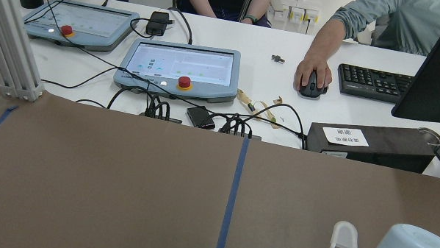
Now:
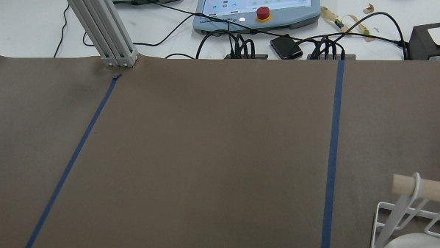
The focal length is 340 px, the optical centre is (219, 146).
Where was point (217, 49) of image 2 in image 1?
[134, 105]
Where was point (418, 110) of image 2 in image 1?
[307, 195]
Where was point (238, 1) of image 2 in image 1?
[163, 66]
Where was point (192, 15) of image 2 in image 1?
[115, 68]
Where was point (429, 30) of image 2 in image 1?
[324, 128]
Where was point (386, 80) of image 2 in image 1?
[282, 164]
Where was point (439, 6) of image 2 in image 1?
[334, 111]
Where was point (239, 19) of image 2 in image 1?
[160, 82]
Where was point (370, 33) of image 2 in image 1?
[276, 121]
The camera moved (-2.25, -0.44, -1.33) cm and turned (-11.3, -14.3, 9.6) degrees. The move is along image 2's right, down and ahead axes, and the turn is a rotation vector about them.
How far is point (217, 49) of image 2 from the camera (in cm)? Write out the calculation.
In image 1: (134, 105)
Lens distortion: small
Corrected for the turn = (134, 105) rotated by (11.3, 14.3, -9.6) degrees = (207, 45)
Shift in x = 207 - 217 = -10 px
Pixels from centre = 207 - 219 = -12 px
Depth = (focal length * move right - pixels from centre * move ahead) / shift = (340 * (-2.25) - (-12) * (-1.33)) / (-10) = (-765 - 15.96) / (-10) = -780.96 / (-10) = 78.1 cm
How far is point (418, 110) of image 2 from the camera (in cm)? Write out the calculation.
In image 1: (307, 195)
Lens distortion: small
Corrected for the turn = (307, 195) rotated by (11.3, 14.3, -9.6) degrees = (407, 105)
Shift in x = 407 - 418 = -11 px
Pixels from centre = 407 - 219 = 188 px
Depth = (focal length * move right - pixels from centre * move ahead) / shift = (340 * (-2.25) - 188 * (-1.33)) / (-11) = (-765 - (-250.04)) / (-11) = -514.96 / (-11) = 46.8 cm
